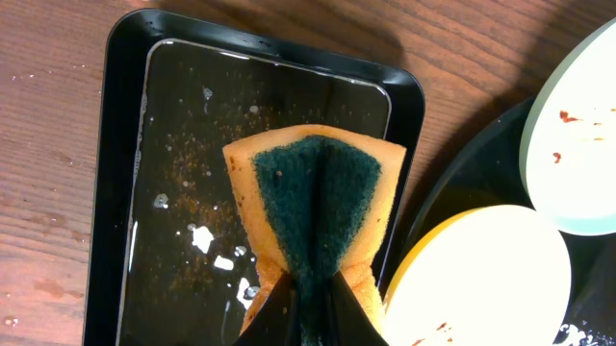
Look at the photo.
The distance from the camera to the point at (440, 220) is 26 cm.
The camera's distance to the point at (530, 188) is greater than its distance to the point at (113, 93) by 6 cm.
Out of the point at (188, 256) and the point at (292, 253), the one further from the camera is the point at (188, 256).
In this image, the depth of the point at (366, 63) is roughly 20 cm.
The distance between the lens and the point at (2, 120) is 20 cm.
